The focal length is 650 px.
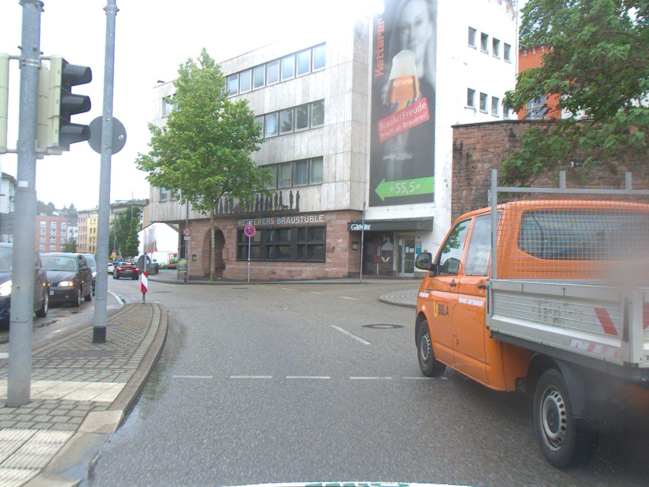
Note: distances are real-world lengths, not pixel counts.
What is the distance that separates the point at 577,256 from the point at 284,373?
432 cm

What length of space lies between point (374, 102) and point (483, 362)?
33441 millimetres

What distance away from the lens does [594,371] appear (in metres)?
4.00

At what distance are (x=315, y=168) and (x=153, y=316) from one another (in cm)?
2599

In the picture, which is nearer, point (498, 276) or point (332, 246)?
point (498, 276)

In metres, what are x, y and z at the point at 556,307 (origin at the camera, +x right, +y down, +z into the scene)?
(1.65, 0.43, 4.65)

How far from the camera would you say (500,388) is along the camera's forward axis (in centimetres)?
574

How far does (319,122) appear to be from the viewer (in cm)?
4101

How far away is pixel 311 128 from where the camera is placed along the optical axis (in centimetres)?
4055

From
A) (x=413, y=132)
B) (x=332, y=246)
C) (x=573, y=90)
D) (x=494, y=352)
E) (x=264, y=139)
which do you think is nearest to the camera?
(x=494, y=352)

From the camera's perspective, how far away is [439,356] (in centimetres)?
763

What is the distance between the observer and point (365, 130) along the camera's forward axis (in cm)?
3843

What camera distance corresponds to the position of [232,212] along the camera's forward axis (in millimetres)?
45975

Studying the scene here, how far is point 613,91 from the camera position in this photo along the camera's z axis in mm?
20291

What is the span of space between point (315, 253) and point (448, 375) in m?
33.2

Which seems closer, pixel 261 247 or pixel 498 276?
pixel 498 276

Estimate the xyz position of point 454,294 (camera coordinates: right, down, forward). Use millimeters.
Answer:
(1399, 527, 7061)

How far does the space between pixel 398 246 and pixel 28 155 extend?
104ft

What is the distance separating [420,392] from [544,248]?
2.49m

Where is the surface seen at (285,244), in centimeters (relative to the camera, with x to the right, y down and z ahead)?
(-251, 7, 4241)

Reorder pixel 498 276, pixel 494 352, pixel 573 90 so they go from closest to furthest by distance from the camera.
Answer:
pixel 494 352
pixel 498 276
pixel 573 90

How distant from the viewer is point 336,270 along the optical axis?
3858 cm

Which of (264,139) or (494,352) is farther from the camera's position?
(264,139)
